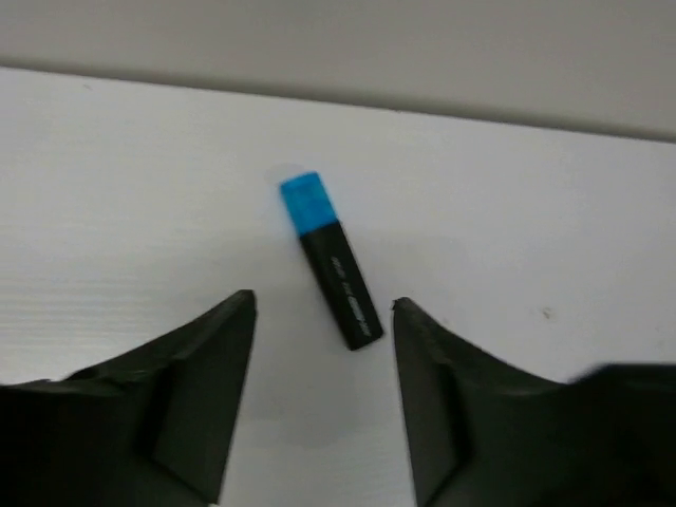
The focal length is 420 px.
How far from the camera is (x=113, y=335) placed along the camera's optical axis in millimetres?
207

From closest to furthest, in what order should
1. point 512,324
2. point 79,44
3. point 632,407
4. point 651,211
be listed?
point 632,407 → point 79,44 → point 512,324 → point 651,211

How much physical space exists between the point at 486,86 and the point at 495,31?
0.044m

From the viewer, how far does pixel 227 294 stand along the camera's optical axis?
0.228m

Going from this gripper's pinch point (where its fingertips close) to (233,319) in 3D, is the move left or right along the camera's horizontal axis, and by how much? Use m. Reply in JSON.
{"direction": "left", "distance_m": 0.025}

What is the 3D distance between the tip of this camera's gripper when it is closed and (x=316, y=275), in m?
0.086

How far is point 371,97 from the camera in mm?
279

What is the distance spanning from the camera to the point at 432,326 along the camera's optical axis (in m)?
0.110

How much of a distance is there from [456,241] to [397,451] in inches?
5.41

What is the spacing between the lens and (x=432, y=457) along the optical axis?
8.7 cm

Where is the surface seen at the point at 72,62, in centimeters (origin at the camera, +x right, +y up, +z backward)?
(-14.6, 10.7, -22.5)

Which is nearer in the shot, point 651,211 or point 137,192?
point 137,192

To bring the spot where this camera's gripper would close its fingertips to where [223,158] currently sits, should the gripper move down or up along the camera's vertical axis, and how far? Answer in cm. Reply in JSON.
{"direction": "up", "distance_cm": 7.4}

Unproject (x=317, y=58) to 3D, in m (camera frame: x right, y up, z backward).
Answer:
(-0.012, 0.116, -0.242)

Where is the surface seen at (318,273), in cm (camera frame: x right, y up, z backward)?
(-1.1, -0.9, -23.4)

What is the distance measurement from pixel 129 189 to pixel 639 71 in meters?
0.331

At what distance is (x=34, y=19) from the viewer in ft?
0.660

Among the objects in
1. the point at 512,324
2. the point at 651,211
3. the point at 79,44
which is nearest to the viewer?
the point at 79,44

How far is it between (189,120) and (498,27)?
0.609ft

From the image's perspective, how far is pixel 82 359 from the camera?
20.1 centimetres

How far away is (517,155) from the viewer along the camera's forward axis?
12.26 inches

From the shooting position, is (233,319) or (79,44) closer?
(233,319)

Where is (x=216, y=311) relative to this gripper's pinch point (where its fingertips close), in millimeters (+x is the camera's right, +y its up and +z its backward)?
(-30, 1, 27)

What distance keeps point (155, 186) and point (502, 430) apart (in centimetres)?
22.3

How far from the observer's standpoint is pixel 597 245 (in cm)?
31.7

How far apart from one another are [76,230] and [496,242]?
0.845 ft

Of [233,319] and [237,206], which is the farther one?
[237,206]
